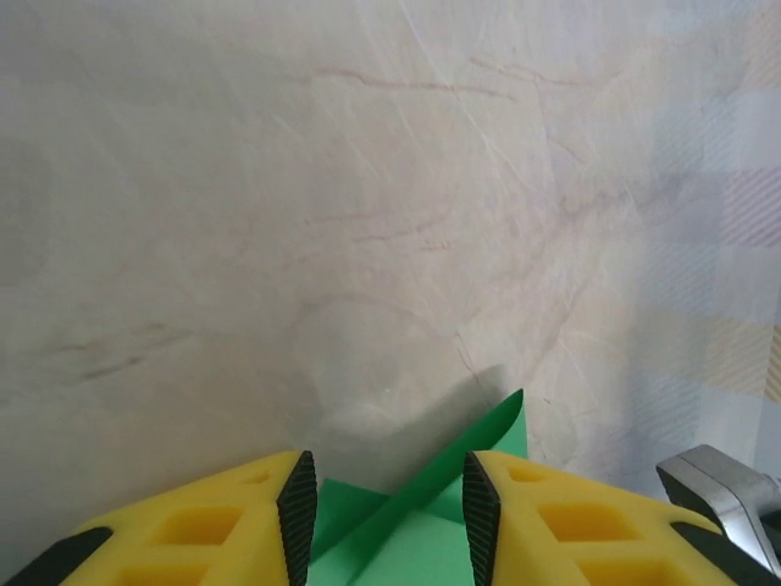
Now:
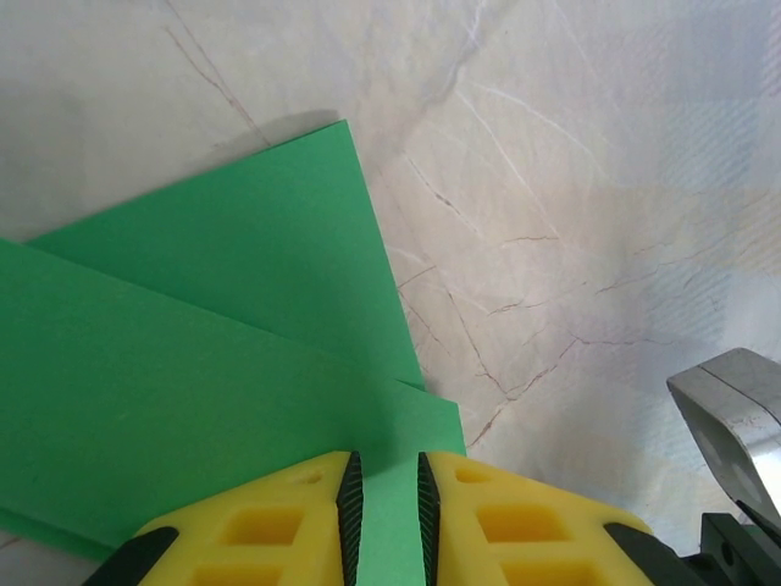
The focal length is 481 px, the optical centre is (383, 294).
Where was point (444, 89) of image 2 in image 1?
[553, 340]
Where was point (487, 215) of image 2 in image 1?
[566, 404]
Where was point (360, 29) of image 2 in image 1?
[523, 323]
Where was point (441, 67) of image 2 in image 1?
[553, 329]
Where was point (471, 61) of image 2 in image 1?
[566, 320]
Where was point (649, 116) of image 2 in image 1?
[653, 318]
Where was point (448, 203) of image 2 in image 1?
[549, 402]
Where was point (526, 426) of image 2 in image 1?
hidden
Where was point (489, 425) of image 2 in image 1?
hidden
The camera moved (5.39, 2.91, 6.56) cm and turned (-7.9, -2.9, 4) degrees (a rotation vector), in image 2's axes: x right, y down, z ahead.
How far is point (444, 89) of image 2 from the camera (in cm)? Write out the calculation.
Match in image 1: (553, 340)
Lens distortion: small
Corrected for the turn = (553, 340) rotated by (7.9, 2.9, -4) degrees = (581, 261)
Shift in y = 261 − 89 = 172 px
Pixels from centre = 261 − 294 = -33 px
Depth = (focal length × move down − pixels from centre × move ahead) ÷ shift = (481 × 2.91 − (-33) × 6.56) ÷ 172 = (1399.71 − (-216.48)) ÷ 172 = 1616.19 ÷ 172 = 9.4 cm
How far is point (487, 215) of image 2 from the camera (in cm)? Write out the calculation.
Match in image 1: (566, 404)
Lens distortion: small
Corrected for the turn = (566, 404) rotated by (7.9, 2.9, -4) degrees = (595, 324)
Shift in y = 324 − 215 = 109 px
Pixels from centre = 324 − 294 = 30 px
Depth = (focal length × move down − pixels from centre × move ahead) ÷ shift = (481 × 2.91 − 30 × 6.56) ÷ 109 = (1399.71 − 196.8) ÷ 109 = 1202.91 ÷ 109 = 11.0 cm
